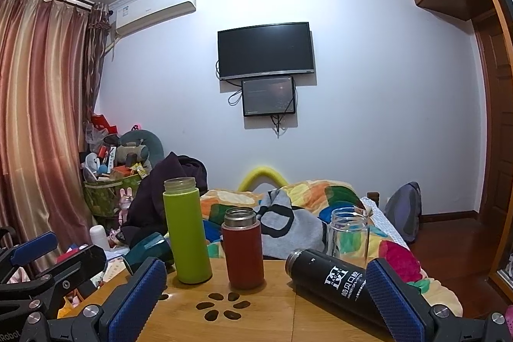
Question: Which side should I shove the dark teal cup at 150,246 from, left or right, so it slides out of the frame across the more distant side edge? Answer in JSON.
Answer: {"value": "left"}

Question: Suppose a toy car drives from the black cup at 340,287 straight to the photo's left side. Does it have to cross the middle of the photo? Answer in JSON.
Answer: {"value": "yes"}

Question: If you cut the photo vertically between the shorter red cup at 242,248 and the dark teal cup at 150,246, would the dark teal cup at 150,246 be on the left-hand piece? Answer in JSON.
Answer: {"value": "yes"}

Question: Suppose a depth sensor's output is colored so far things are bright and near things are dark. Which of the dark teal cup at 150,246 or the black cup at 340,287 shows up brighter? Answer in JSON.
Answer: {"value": "the dark teal cup"}

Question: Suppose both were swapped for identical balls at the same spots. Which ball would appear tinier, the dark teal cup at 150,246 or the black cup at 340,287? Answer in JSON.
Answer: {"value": "the dark teal cup"}

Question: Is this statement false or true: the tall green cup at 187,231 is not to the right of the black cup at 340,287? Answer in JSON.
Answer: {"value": "true"}

